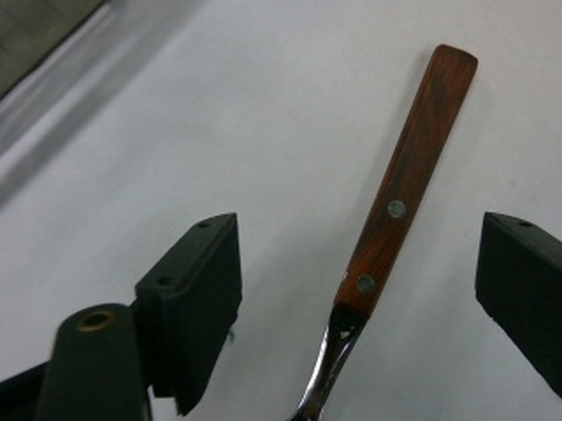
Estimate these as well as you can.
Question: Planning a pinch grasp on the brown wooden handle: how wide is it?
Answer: 14 mm

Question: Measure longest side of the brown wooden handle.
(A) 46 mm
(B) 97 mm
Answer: B

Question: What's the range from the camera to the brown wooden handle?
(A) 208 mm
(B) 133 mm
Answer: B

